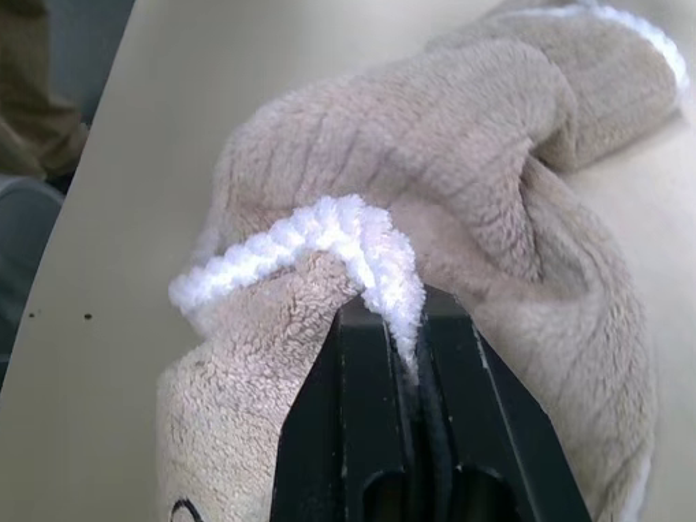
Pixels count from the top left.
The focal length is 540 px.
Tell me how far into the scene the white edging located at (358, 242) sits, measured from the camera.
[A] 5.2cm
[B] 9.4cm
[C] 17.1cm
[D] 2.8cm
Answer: B
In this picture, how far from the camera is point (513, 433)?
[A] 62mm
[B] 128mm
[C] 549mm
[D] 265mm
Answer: A
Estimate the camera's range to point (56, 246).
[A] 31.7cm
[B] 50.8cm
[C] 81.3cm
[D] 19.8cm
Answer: D
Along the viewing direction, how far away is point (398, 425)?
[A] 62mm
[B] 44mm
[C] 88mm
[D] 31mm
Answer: A
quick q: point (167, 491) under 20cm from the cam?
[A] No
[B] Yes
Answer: B
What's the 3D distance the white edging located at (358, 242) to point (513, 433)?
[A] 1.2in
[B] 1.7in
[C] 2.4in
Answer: B
